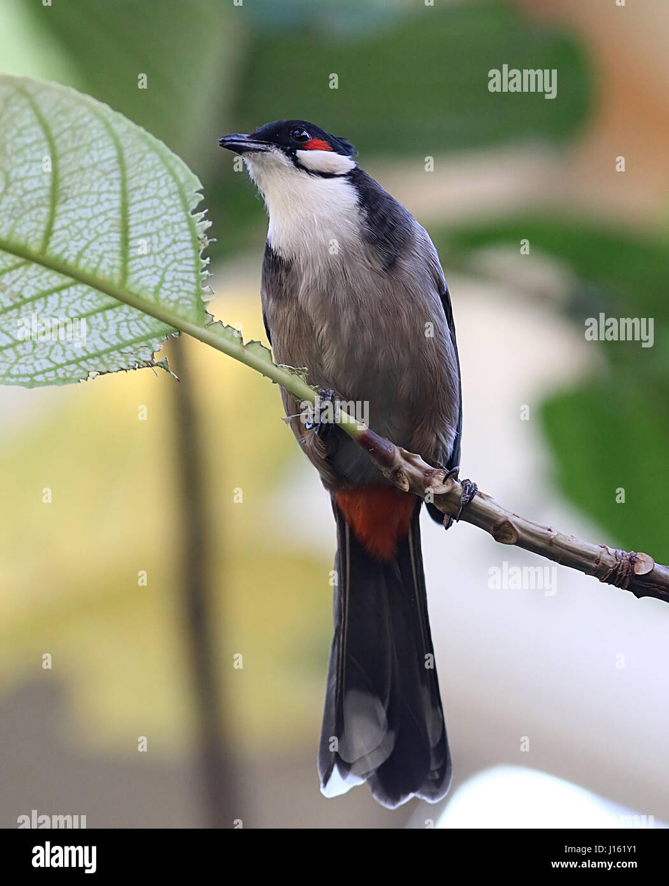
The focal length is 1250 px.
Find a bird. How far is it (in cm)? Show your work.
Position in the image: (410, 396)
Endpoints: (330, 136), (405, 800)
Size in the image = sqrt((405 - 330)^2 + (800 - 136)^2) = 668 px
Real size: about 18.0 cm
Distance = focal length * real size / size in the image = 1250 * 18.0 / 668 = 33.7 cm
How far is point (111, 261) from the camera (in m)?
0.23
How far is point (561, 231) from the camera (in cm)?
35.1
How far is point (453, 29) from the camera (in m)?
0.36
